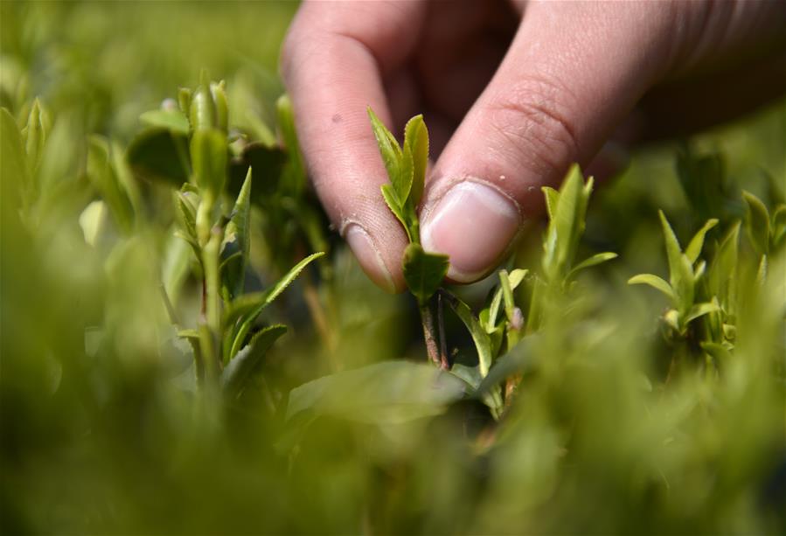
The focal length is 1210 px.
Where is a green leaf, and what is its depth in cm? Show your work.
Location: (379, 393)
Opposite edges: (290, 400), (465, 387)
Size in the image = sqrt((465 - 290)^2 + (400 - 387)^2) = 175 px
Real size ≈ 2.4 cm
Depth = focal length * real size / size in the image = 1210 * 2.4 / 175 = 16.6 cm
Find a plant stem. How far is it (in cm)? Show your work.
Location: (432, 337)
Opposite edges: (423, 303), (442, 369)
Size in the image = sqrt((442 - 423)^2 + (369 - 303)^2) = 69 px
Real size ≈ 1.1 cm
Depth = focal length * real size / size in the image = 1210 * 1.1 / 69 = 19.3 cm
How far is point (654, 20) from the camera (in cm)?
23.4
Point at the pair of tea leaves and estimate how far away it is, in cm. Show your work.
Location: (408, 200)
Opposite edges: (370, 107), (426, 302)
Size in the image = sqrt((426 - 370)^2 + (302 - 107)^2) = 203 px
Real size ≈ 3.1 cm
Depth = focal length * real size / size in the image = 1210 * 3.1 / 203 = 18.5 cm
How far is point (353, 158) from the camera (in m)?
0.225
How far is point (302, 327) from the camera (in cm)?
23.1
